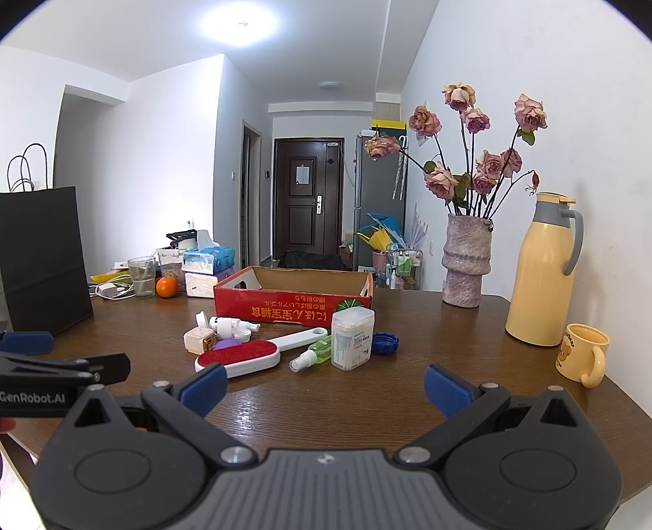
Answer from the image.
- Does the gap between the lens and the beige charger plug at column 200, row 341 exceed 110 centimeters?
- No
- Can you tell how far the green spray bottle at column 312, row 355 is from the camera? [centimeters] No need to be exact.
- 45 centimeters
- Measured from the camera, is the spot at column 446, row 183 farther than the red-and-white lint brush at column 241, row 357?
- Yes
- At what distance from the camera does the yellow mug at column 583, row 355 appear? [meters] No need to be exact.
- 0.36 meters
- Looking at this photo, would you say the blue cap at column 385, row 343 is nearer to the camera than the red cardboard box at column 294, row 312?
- Yes
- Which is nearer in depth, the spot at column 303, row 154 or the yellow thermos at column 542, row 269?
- The yellow thermos at column 542, row 269
